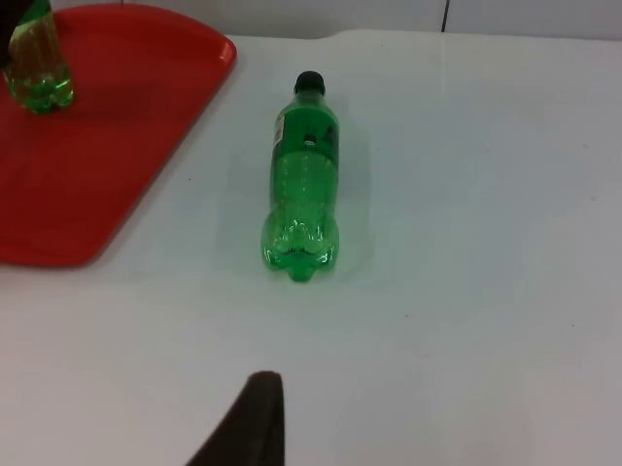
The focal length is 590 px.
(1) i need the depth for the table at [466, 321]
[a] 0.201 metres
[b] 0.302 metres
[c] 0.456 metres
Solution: c
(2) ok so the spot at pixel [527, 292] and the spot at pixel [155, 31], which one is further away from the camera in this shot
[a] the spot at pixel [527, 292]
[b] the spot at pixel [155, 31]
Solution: b
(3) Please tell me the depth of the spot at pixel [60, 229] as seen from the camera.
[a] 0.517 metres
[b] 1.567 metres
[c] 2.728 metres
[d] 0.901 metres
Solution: a
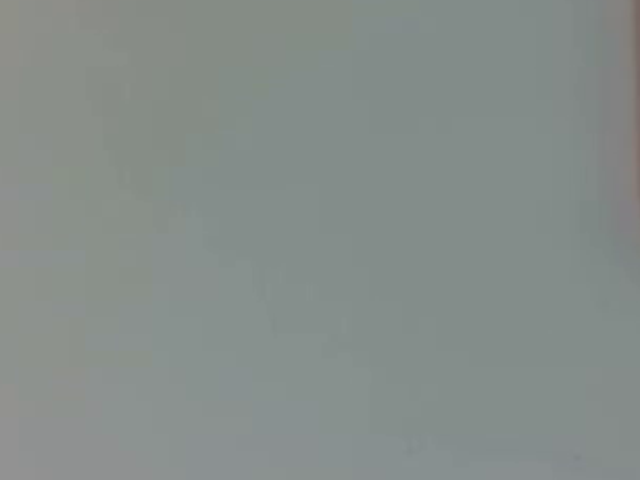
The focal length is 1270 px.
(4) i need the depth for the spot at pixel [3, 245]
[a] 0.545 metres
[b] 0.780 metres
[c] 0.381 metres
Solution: a
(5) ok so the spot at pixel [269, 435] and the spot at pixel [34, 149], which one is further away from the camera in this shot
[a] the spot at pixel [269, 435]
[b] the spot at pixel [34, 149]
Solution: b
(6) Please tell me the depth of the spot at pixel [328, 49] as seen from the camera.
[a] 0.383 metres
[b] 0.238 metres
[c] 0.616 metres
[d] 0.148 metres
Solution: c
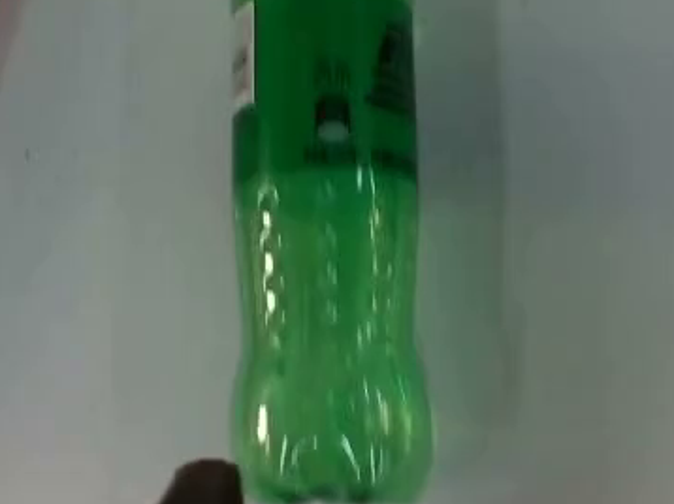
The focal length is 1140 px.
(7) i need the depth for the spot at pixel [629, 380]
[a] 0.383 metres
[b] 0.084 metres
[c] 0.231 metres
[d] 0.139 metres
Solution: a
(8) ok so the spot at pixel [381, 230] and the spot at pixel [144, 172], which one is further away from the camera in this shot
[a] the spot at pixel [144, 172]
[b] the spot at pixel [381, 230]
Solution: a
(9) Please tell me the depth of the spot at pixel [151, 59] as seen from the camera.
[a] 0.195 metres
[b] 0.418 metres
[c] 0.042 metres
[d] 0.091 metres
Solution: b
